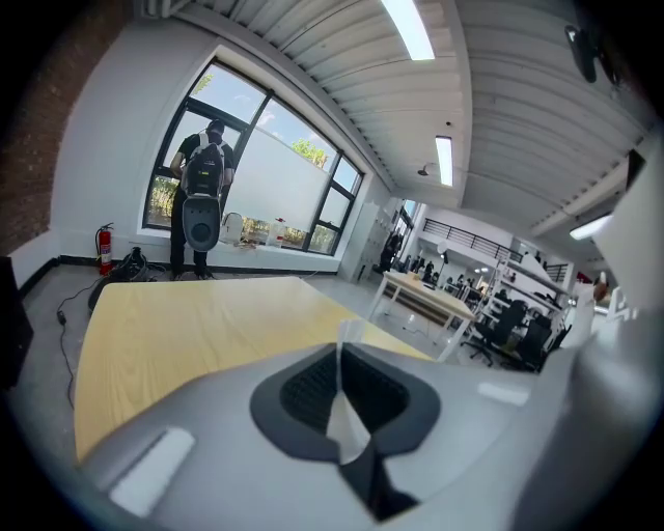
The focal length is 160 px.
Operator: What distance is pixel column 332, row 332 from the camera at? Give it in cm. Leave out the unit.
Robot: 36.9
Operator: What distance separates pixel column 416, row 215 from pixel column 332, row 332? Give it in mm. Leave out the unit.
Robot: 5441
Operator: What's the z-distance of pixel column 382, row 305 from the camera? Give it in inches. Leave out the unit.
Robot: 117.7
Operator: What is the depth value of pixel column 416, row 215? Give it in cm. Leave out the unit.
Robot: 472.4
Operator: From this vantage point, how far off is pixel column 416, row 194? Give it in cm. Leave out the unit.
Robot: 365.6
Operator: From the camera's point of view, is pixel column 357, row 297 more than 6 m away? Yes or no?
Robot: No.
